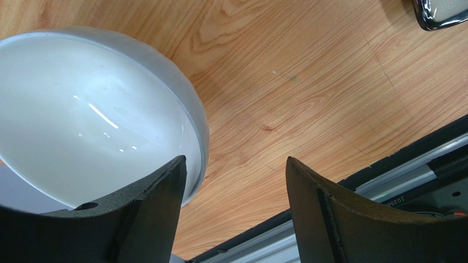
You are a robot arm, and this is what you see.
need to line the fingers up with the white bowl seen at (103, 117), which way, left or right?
Left.
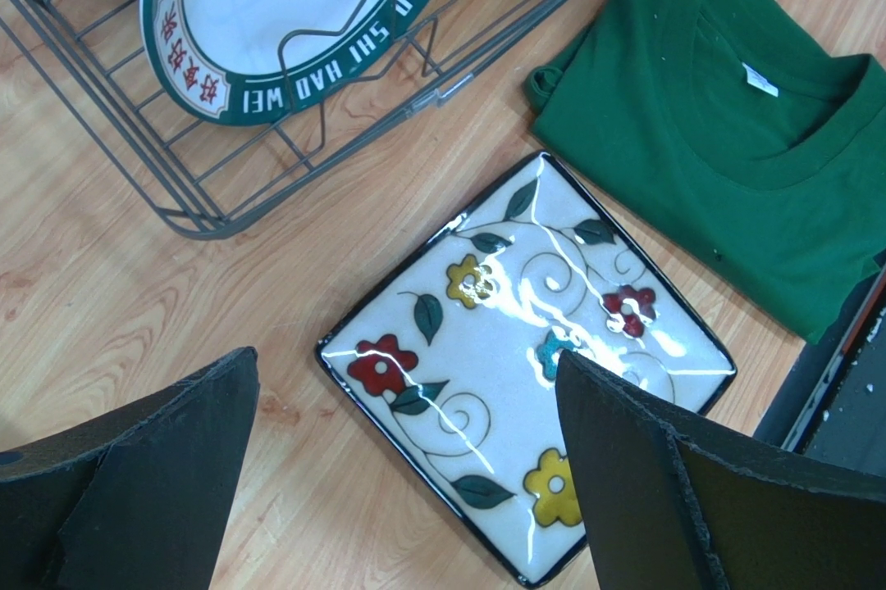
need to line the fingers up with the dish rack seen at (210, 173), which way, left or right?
Left.
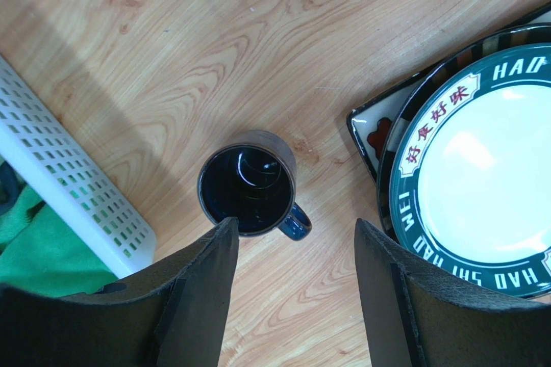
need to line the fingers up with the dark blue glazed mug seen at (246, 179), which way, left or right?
Left.
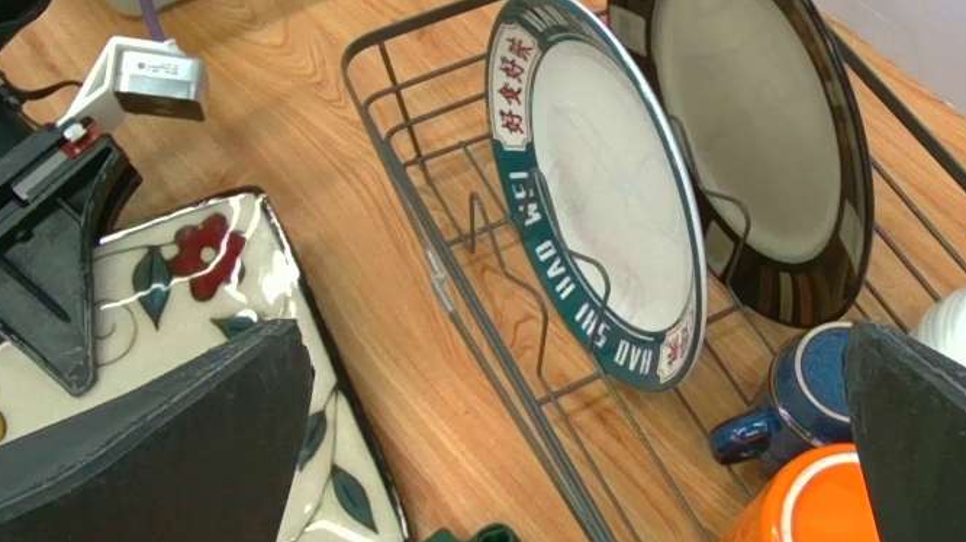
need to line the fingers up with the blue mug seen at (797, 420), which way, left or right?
Right.
